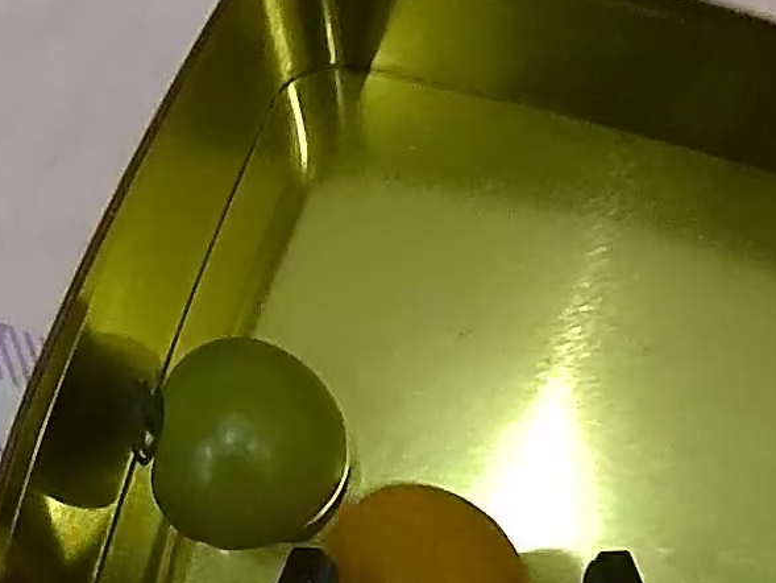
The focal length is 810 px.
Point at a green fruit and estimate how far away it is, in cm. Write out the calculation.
Pixel: (249, 467)
Edges: (238, 547), (266, 343)
Size in pixels = sqrt((266 - 238)^2 + (547 - 343)^2) = 206 px
Real size: about 3.6 cm
Depth = focal length * real size / size in pixels = 810 * 3.6 / 206 = 14.2 cm
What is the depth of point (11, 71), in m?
0.193
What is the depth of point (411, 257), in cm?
17.6
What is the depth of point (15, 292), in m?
0.173
